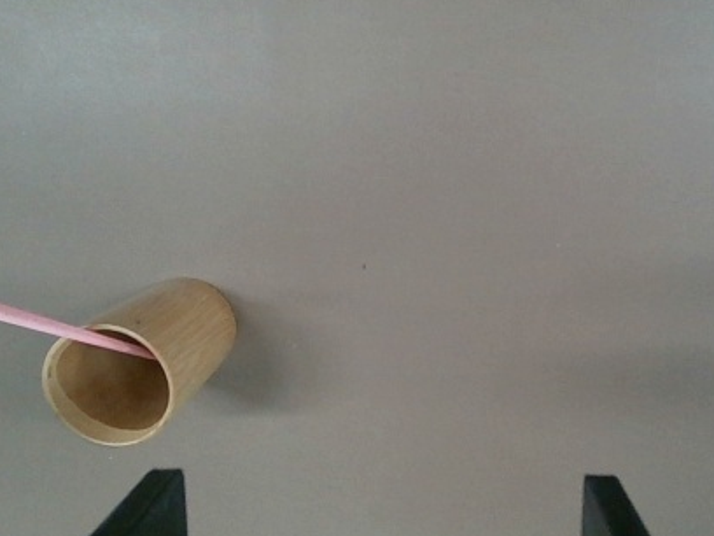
(1) Would moving the gripper ahead by 60 cm carry its fingertips past the wooden cup? Yes or no?
Solution: yes
(2) Does the wooden cup have to be shifted right or left in the frame to come in line with the gripper?
Solution: right
